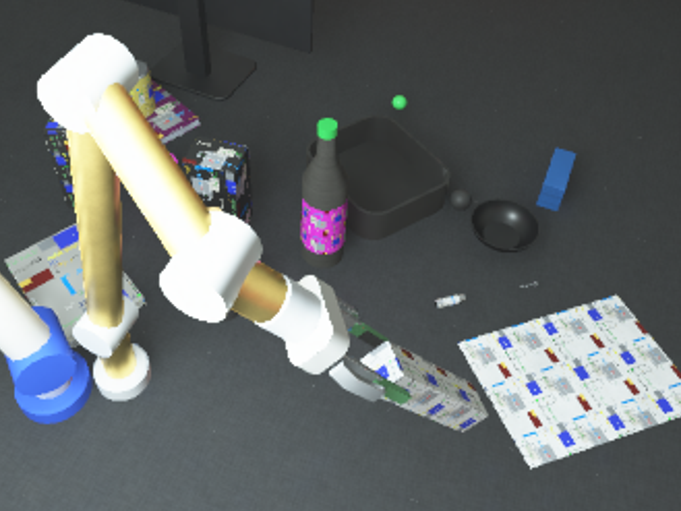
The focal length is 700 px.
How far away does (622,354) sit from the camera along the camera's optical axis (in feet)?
3.849

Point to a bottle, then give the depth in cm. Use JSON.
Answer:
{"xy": [323, 201], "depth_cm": 111.4}

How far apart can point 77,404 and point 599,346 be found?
81.4 cm

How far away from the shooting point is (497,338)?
117.8 centimetres

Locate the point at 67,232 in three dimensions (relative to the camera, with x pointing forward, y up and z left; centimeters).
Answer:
(124.3, 4.0, 50.2)

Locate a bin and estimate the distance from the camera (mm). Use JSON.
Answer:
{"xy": [386, 176], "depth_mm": 1395}

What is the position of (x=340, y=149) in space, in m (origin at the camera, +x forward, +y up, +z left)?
(1.426, 0.217, 0.001)

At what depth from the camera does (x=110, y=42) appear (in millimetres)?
606

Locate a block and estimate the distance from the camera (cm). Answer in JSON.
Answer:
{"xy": [555, 178], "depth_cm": 133.5}

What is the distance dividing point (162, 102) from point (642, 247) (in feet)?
3.273

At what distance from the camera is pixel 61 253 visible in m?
1.213

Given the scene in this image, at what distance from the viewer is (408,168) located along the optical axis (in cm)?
141.3

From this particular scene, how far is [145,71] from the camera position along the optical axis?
1382mm

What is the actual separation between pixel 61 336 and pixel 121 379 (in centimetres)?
12.3

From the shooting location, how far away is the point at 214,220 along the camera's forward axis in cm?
59.6

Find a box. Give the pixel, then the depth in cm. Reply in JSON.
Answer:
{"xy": [427, 387], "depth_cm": 76.7}

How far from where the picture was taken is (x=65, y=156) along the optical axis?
1199 mm
